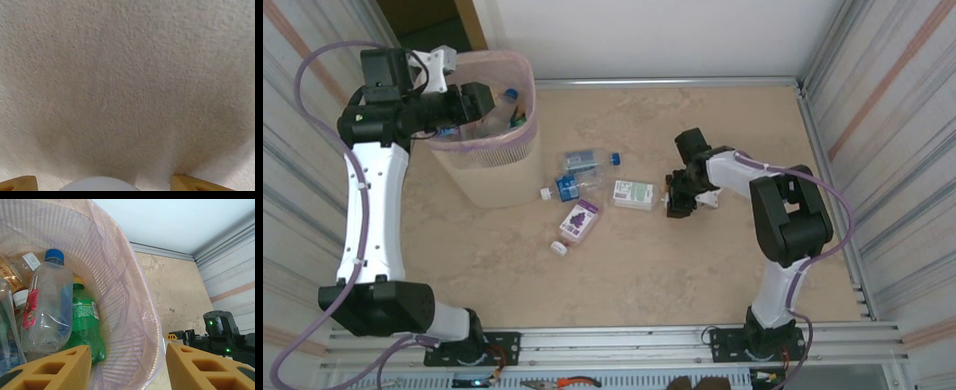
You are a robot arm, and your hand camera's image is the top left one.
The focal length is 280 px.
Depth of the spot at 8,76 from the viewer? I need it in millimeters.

About 65 mm

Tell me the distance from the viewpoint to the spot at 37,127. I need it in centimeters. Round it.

About 8 cm

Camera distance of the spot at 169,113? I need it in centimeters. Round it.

About 7 cm

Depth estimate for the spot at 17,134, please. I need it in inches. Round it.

About 3 in

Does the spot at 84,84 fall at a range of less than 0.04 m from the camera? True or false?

False

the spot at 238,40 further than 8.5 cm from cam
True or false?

False

